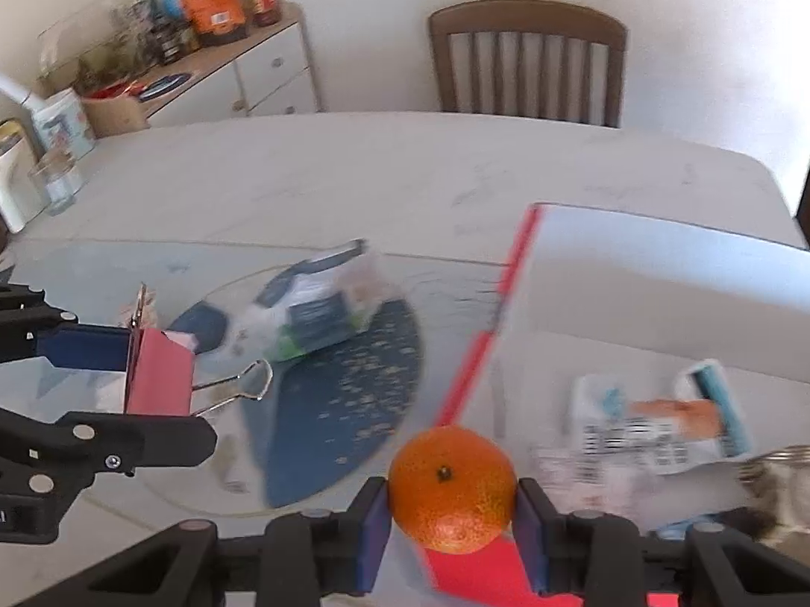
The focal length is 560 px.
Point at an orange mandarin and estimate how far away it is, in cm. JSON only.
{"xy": [451, 491], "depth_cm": 13.3}
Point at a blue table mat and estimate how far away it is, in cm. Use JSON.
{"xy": [347, 418], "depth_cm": 36.9}
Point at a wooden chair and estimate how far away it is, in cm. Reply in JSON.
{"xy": [528, 64], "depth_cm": 114.2}
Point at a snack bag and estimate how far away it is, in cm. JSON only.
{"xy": [317, 306], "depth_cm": 38.6}
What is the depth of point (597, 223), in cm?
32.1
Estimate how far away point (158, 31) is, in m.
1.027
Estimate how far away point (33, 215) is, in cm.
66.1
